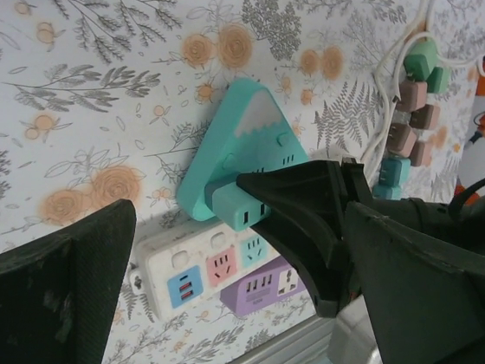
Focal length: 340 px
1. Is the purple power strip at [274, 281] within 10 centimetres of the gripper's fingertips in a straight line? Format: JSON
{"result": false}
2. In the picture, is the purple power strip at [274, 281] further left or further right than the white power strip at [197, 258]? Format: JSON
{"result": "right"}
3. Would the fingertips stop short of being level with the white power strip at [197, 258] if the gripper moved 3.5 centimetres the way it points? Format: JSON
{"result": true}
